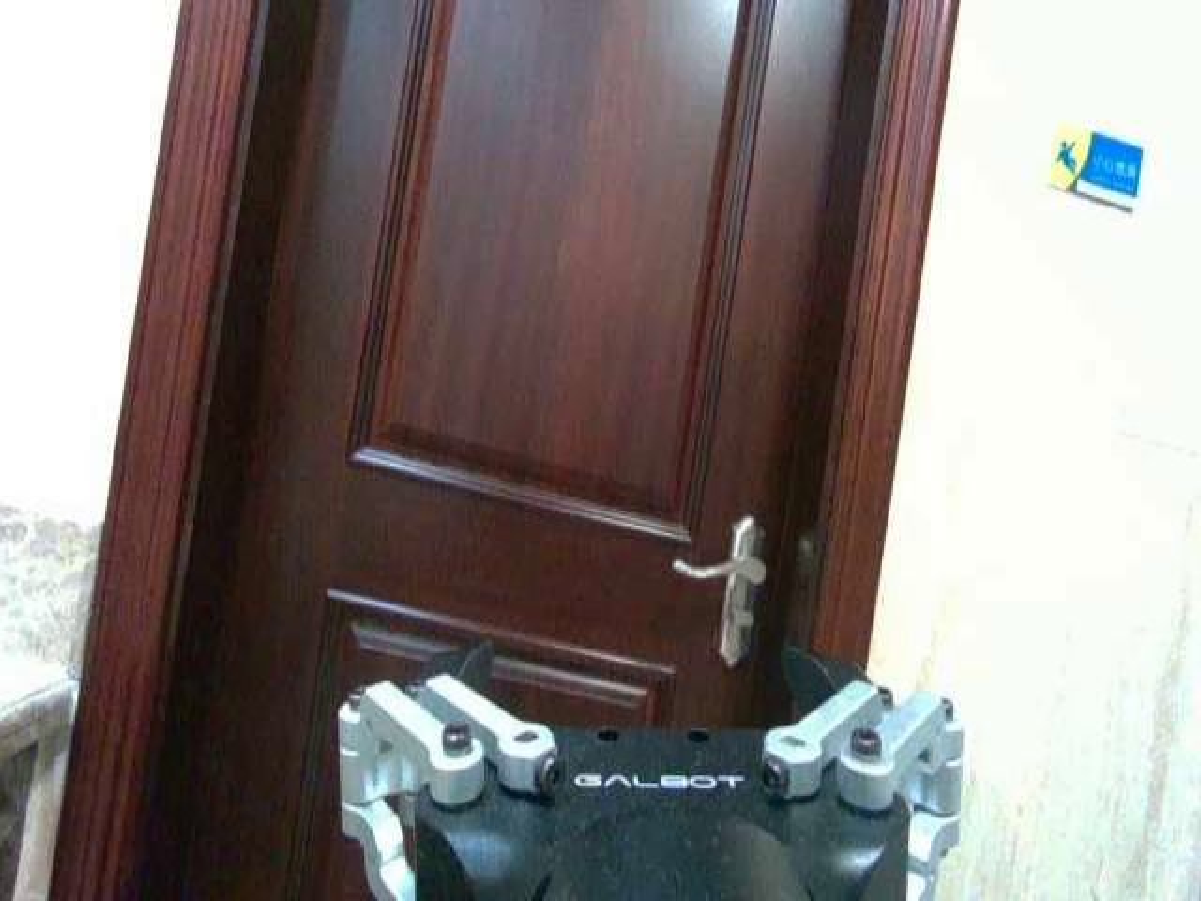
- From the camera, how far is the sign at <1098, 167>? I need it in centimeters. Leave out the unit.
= 76.8
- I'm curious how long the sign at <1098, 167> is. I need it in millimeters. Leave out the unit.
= 113
